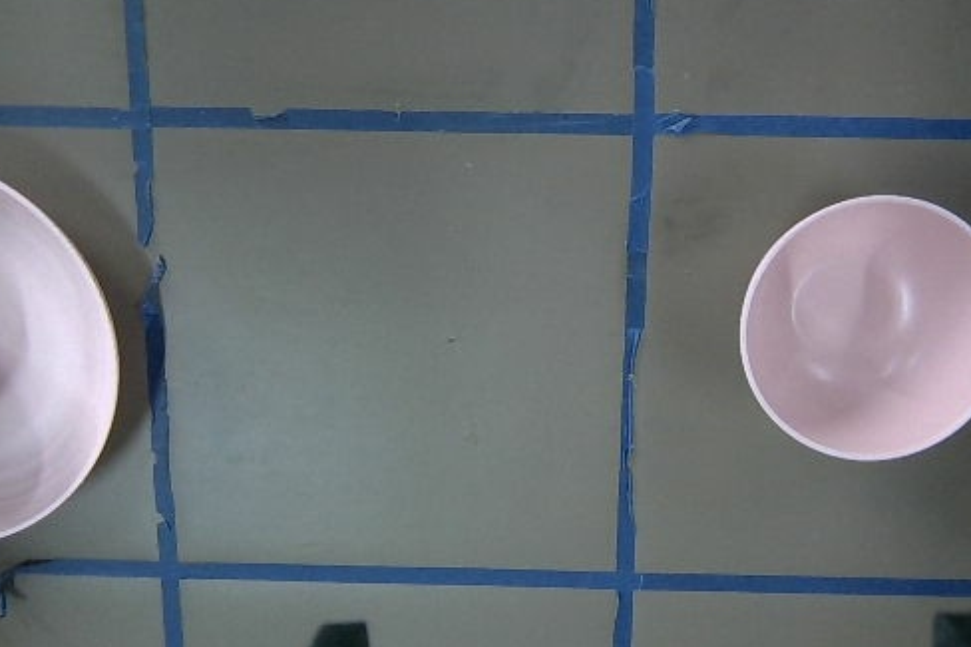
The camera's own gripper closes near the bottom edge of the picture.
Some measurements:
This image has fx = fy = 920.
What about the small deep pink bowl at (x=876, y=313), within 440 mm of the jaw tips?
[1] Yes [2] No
[1] Yes

